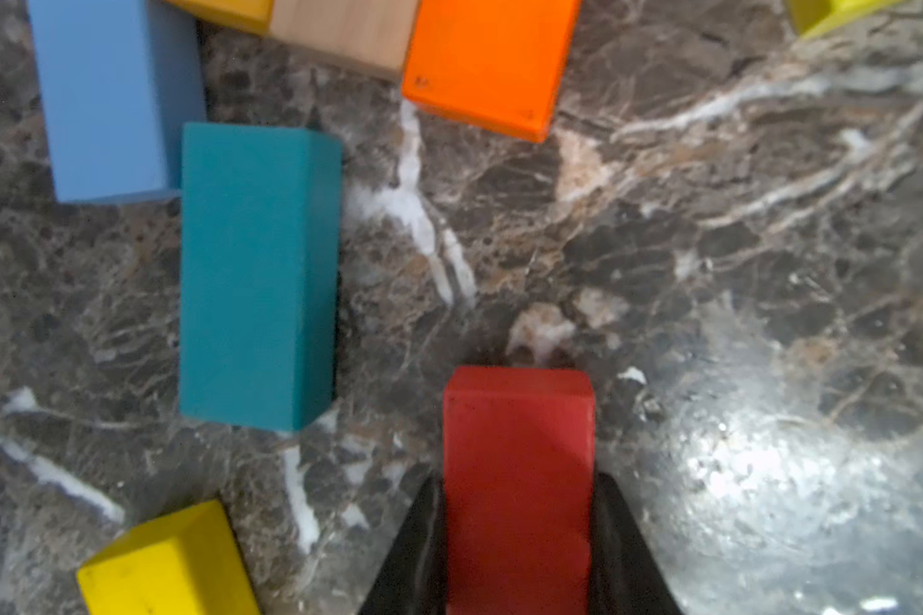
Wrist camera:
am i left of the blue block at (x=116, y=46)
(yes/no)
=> no
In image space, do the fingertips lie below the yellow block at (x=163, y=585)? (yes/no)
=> No.
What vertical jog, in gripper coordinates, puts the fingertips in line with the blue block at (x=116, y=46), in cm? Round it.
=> The gripper should go 8cm up.
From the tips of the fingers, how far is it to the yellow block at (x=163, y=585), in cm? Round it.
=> Distance is 8cm.
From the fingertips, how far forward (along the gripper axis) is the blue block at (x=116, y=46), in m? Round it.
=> Estimated 0.04m.
